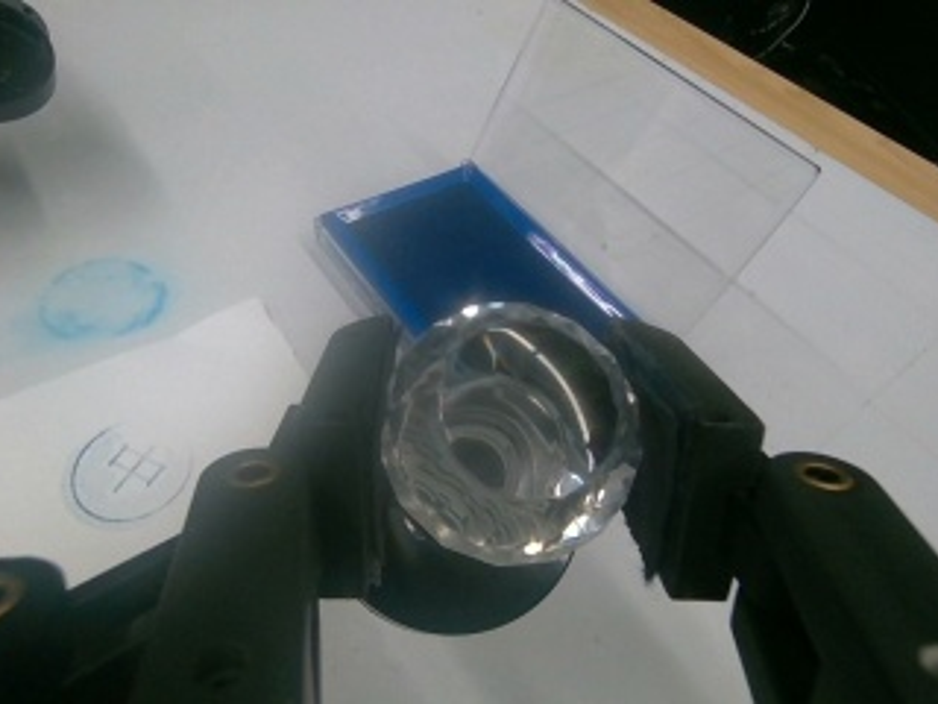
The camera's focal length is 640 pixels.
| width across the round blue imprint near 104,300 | 4.8 cm |
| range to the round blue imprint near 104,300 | 26.1 cm |
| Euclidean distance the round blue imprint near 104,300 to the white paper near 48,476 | 7.9 cm |
